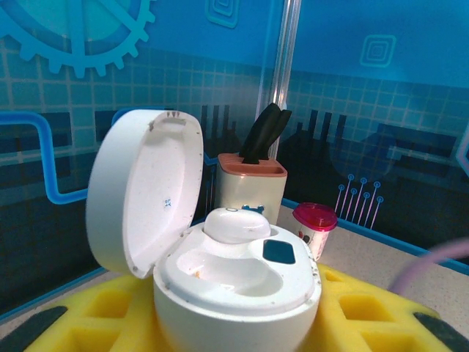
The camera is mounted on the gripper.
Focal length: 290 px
the earbud seen at [230, 226] tip-to-tip length	2.0 cm
camera-to-charging case seen at [237, 281] distance	6.6 cm
